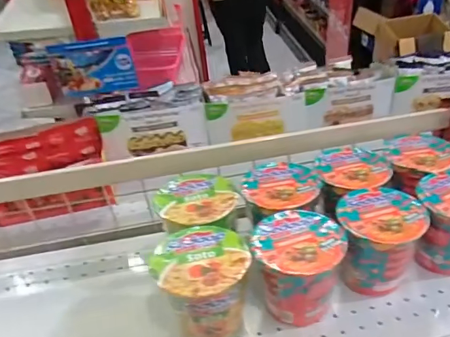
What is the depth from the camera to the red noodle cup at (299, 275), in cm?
53.0
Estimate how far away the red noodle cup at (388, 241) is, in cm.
55.9
